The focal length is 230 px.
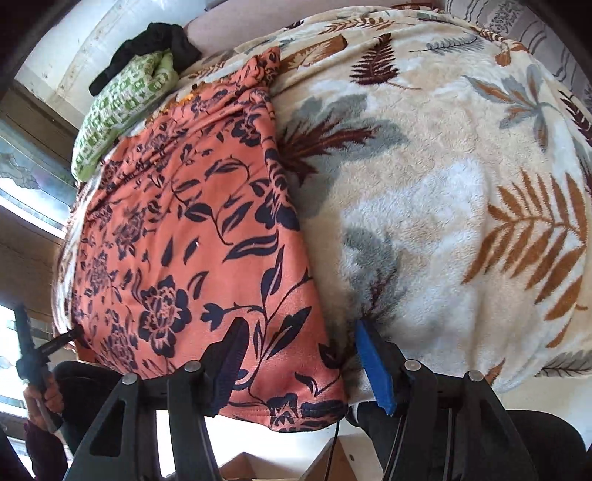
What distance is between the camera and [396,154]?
143 mm

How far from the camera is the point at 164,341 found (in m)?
0.162

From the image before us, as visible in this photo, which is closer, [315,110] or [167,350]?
[167,350]

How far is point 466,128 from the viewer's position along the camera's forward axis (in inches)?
4.90

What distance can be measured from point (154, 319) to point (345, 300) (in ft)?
0.556

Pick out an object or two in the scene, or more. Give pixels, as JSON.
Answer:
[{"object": "green pillow", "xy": [122, 111]}, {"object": "dark garment", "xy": [147, 47]}]

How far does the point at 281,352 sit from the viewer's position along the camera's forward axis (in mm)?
119

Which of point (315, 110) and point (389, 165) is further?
point (315, 110)

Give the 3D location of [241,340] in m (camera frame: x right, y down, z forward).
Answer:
(-0.028, 0.038, 0.102)

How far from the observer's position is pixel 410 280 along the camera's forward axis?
11.5 centimetres

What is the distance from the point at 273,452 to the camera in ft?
1.447

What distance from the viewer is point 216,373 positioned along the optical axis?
0.236 ft

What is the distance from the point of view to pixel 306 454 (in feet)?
1.366

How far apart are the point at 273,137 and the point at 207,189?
3.03 inches

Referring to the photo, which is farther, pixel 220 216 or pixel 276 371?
pixel 220 216

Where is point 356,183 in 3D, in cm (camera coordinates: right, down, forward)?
(3.8, -5.3, 14.6)

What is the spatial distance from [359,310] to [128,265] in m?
0.250

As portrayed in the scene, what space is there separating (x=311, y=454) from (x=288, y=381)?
51.0 centimetres
